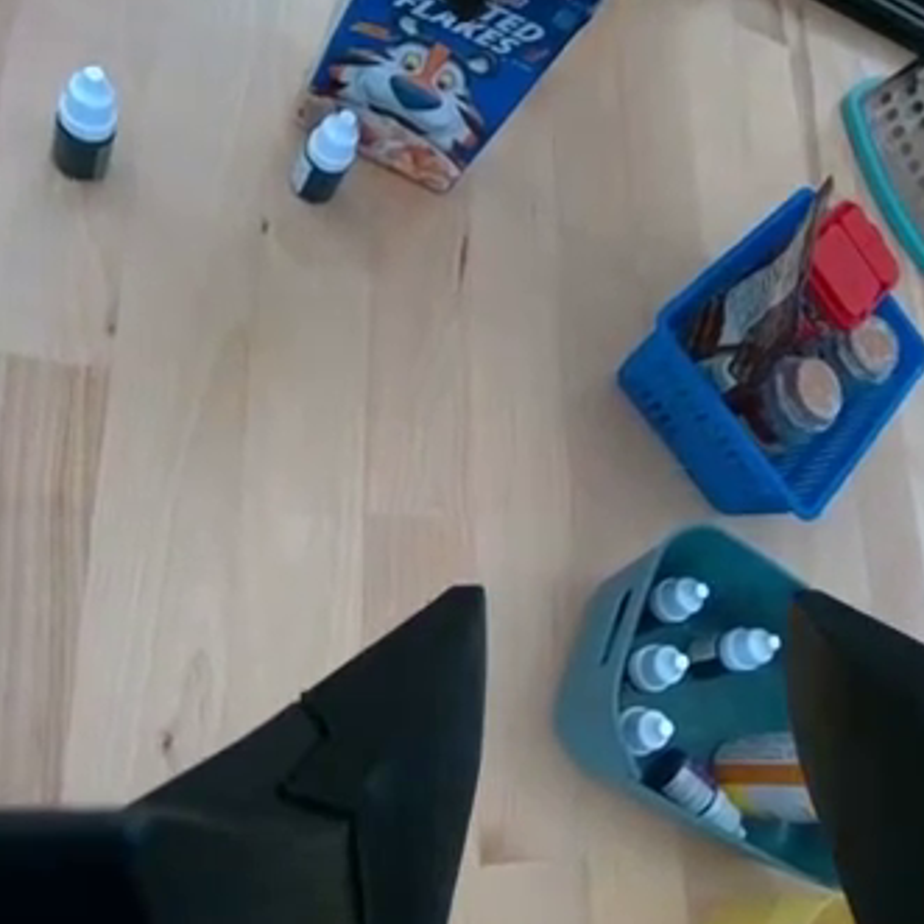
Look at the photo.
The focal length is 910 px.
To get the white cap at (90, 93) more centred, should the arm rotate the camera a bit left?
yes
If the wrist turned the camera toward the white cap at (90, 93), would it be turning right or left?
left
